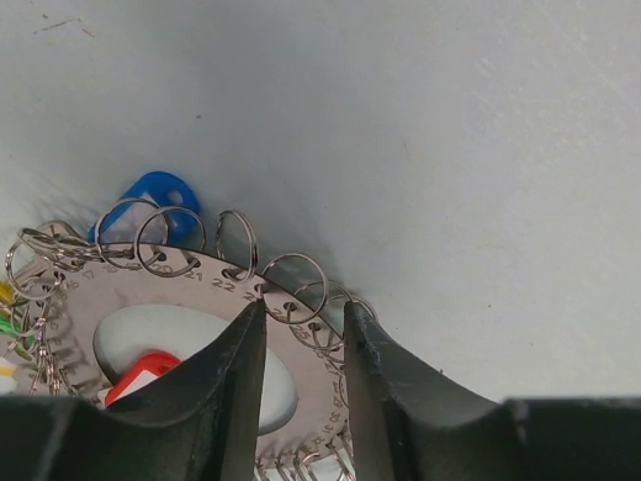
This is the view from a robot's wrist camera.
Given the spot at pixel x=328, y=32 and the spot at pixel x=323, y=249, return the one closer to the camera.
spot at pixel x=328, y=32

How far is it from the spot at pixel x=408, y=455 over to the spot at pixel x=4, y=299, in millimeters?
198

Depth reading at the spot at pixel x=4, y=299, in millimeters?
191

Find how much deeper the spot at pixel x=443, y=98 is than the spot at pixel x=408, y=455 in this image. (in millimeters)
69

